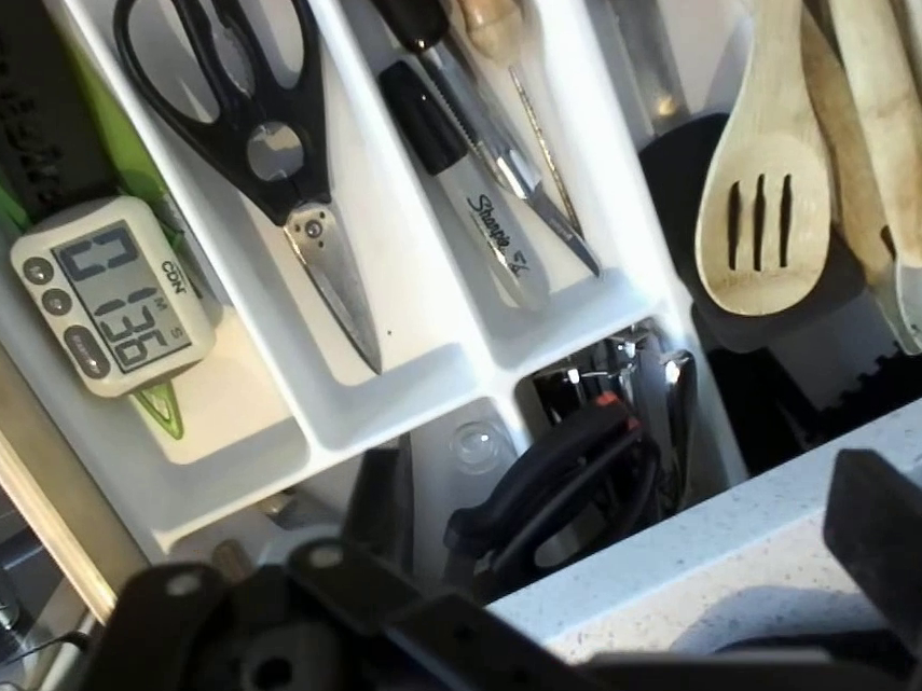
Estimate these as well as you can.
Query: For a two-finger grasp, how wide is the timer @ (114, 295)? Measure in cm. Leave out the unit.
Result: 6.4
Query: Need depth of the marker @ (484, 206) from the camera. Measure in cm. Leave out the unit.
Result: 38.3
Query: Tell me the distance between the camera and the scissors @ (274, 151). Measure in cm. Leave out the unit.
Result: 36.1
